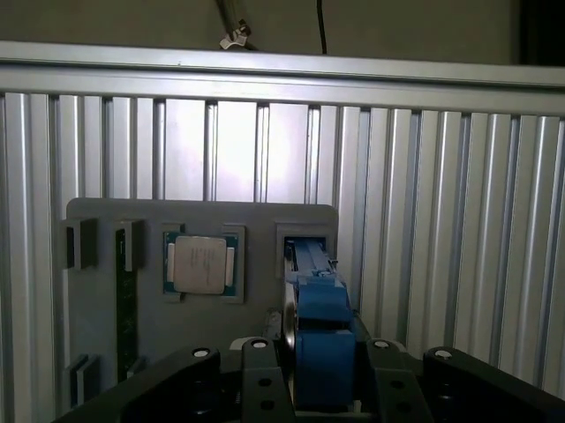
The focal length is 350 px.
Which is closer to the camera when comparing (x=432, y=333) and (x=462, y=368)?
(x=462, y=368)

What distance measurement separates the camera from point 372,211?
27.5 centimetres

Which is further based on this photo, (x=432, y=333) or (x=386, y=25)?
(x=386, y=25)

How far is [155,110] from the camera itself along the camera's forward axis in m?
0.27

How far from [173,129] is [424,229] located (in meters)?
0.21

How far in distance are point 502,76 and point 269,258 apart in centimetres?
22.9

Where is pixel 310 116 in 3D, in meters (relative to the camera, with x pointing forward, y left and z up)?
(0.269, -0.021, 0.076)

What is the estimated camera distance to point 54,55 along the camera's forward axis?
0.840ft

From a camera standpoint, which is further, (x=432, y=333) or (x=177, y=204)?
(x=432, y=333)

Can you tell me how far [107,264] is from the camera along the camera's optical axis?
0.27m

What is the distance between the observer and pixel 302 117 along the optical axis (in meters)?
0.27

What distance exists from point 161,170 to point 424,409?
0.24 meters

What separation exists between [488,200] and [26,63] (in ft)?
1.22

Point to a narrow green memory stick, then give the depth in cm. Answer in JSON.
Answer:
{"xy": [127, 300], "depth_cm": 25.5}

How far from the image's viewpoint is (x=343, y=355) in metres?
0.12

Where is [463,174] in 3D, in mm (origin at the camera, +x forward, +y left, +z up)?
(275, -143, 33)

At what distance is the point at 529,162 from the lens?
277 millimetres

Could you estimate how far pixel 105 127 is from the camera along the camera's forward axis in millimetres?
266
